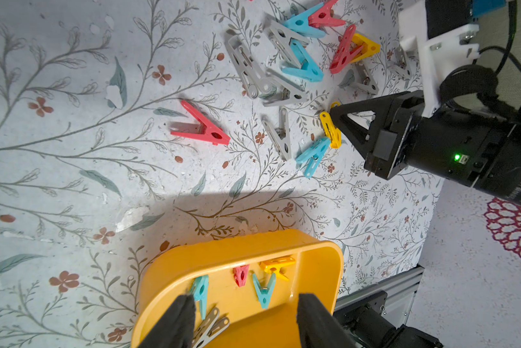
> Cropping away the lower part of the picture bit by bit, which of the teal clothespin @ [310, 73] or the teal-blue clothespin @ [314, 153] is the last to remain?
the teal clothespin
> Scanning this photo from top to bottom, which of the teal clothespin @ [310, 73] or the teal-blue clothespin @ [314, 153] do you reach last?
the teal-blue clothespin
